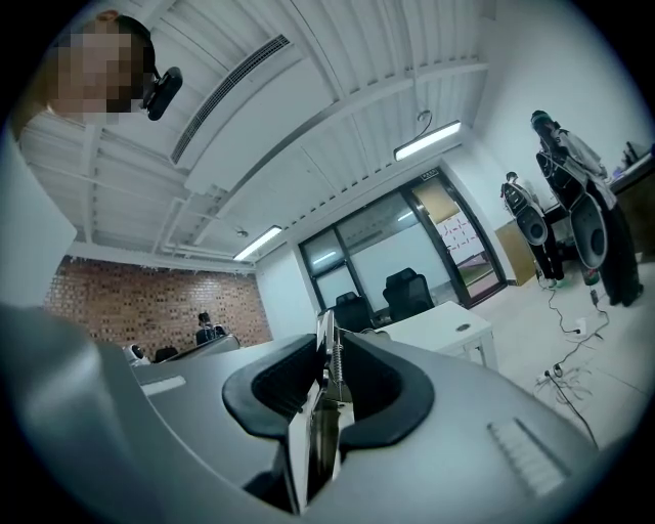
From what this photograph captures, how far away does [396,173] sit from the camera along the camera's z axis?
2.451 metres

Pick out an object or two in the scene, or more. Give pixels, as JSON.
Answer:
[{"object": "small coil spring", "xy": [335, 361]}]

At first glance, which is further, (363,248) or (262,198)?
(363,248)

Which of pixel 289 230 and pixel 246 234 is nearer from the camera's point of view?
pixel 246 234

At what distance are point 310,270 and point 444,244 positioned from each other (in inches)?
106.51

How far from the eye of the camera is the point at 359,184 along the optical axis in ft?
8.906

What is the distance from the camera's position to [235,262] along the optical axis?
10.352 ft

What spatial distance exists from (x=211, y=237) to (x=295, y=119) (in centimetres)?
249.7

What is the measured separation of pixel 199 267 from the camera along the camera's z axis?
7.725ft

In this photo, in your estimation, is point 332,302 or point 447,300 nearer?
point 447,300

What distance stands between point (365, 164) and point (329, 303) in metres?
2.687

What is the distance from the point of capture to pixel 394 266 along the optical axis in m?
2.709

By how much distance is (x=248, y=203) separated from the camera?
7.143ft

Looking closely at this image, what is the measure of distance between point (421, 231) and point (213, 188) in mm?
3374

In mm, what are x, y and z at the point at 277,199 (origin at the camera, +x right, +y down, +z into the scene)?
(-843, -980, 2373)

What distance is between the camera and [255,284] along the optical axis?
3516mm

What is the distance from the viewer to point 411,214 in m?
2.686

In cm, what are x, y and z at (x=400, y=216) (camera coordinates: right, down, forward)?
(138.0, -81.7, 277.3)
